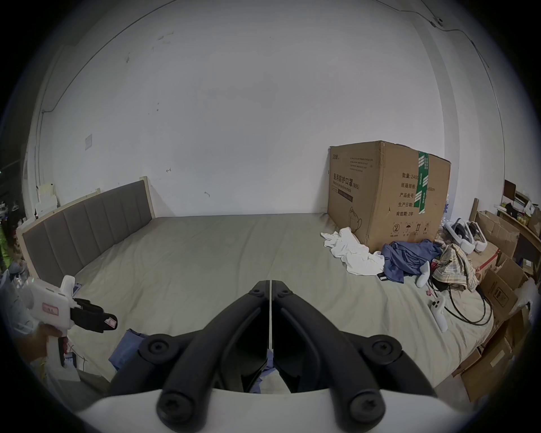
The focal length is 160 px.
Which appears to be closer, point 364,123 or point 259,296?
point 259,296

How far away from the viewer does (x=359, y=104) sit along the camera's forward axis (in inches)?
35.22

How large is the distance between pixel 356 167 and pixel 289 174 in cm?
52.5

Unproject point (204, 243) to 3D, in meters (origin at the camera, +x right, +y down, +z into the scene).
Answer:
(-0.343, 0.139, 0.779)

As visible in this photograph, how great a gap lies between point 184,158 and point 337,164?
1114 millimetres

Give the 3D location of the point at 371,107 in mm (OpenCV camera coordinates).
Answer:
(790, -853, 890)

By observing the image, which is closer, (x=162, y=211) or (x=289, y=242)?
(x=289, y=242)

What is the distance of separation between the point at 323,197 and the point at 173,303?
1.14 meters

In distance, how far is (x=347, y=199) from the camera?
0.81 m

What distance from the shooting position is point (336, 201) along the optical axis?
0.99 m

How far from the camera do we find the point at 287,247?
2.424ft

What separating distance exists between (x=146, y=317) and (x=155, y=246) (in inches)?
19.88

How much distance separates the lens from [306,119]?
972mm

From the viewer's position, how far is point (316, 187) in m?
1.15

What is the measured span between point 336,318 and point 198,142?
1.30 m

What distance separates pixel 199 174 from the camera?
1127 mm

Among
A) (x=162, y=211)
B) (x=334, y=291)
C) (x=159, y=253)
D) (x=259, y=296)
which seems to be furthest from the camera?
(x=162, y=211)

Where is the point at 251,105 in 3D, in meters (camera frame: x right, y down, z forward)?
(-0.134, -0.783, 0.943)

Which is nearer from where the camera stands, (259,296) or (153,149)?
(259,296)

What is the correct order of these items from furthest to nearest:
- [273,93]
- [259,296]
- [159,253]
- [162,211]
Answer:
[162,211] > [273,93] > [159,253] > [259,296]

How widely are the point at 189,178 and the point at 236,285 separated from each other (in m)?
0.98

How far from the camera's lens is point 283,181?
44.80 inches

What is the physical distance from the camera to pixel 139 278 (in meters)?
0.49
